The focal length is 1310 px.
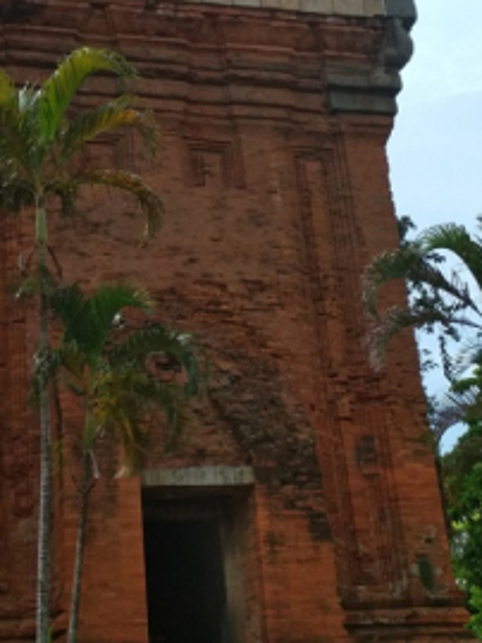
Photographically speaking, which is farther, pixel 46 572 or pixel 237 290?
pixel 237 290

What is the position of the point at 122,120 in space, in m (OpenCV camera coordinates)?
(-1.02, -1.73, 11.26)

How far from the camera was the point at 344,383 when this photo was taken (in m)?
14.4

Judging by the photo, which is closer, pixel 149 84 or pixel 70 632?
pixel 70 632

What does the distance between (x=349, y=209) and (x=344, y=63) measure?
76.2 inches

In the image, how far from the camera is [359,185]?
15208 millimetres

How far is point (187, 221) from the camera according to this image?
14239mm

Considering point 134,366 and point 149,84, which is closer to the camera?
point 134,366

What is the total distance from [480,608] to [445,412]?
32.7 feet

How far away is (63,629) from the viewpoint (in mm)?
11866

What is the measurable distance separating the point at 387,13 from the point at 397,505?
235 inches

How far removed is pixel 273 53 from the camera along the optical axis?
15.5 meters

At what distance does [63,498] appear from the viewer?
12.2 metres

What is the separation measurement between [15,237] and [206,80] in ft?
10.3

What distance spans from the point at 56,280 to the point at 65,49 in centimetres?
377

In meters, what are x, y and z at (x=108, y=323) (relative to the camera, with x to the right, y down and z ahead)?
(-1.07, 0.02, 10.61)

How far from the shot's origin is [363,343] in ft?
46.9

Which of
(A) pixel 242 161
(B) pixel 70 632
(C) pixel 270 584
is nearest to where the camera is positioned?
(B) pixel 70 632

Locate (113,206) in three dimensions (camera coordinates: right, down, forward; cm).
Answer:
(-136, -122, 1390)

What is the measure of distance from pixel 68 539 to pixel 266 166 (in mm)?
4968

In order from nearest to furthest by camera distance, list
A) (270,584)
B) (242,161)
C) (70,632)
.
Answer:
(70,632)
(270,584)
(242,161)

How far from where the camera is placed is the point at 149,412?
12520 millimetres

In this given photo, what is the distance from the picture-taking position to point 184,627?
15636 millimetres
